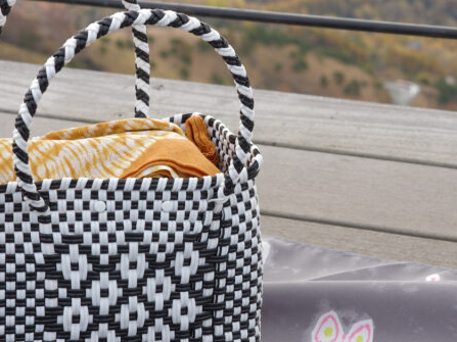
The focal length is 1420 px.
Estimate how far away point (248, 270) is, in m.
0.834
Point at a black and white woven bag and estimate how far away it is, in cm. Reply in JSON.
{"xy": [99, 252], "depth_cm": 79.4}
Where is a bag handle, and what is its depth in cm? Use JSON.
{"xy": [99, 33], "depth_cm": 76.8}
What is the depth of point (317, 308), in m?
0.949
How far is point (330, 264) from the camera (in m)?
1.027
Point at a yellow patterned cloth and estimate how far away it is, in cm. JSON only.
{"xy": [78, 151], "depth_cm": 85.5}
